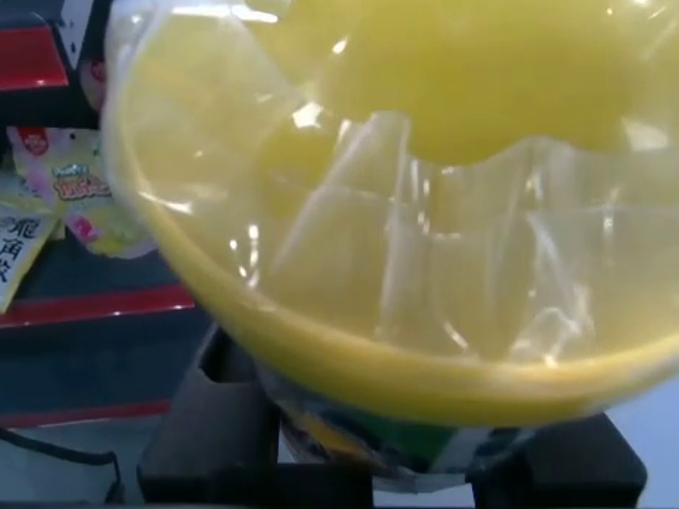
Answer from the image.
Prompt: Which of the spot at pixel (52, 314) and the spot at pixel (115, 363) is at the greater distance from the camera?
Response: The spot at pixel (115, 363)

Prompt: Quick check: how far is the spot at pixel (22, 182) from the spot at pixel (115, 363) (mm)?
Response: 441mm

Prompt: please estimate depth for the spot at pixel (173, 333)
(in mm)
Response: 1056mm

Prompt: Which one is farther, camera-wise: the spot at pixel (22, 31) or the spot at pixel (22, 182)?
Response: The spot at pixel (22, 182)

